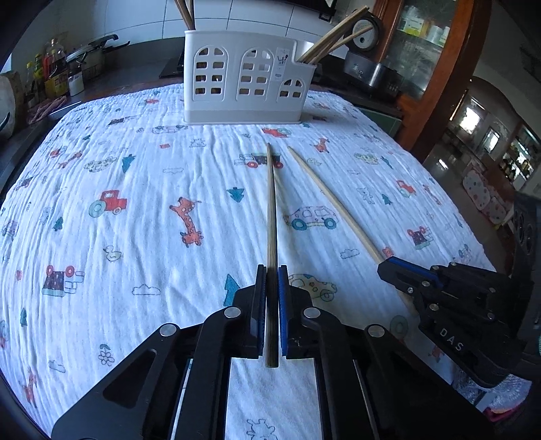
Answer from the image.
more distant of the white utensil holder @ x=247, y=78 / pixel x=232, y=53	white utensil holder @ x=247, y=78
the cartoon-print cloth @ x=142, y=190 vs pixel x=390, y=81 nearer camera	cartoon-print cloth @ x=142, y=190
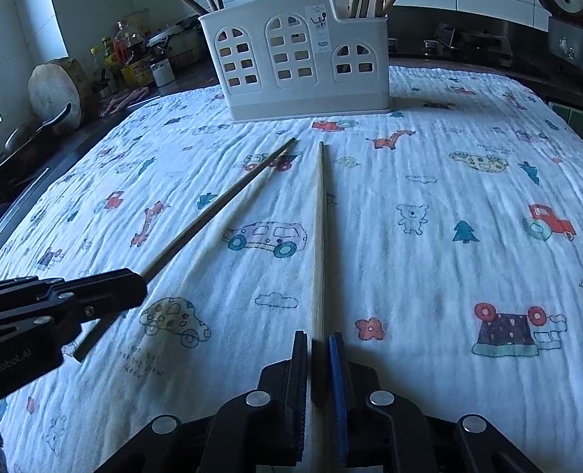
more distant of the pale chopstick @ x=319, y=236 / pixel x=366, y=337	pale chopstick @ x=319, y=236
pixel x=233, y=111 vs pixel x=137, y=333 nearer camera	pixel x=137, y=333
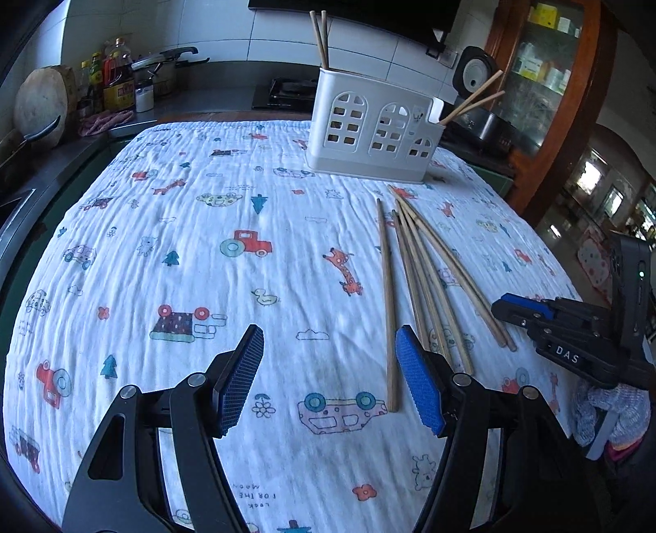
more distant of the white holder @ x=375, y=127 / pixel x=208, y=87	pixel x=208, y=87
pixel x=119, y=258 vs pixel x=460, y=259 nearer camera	pixel x=119, y=258
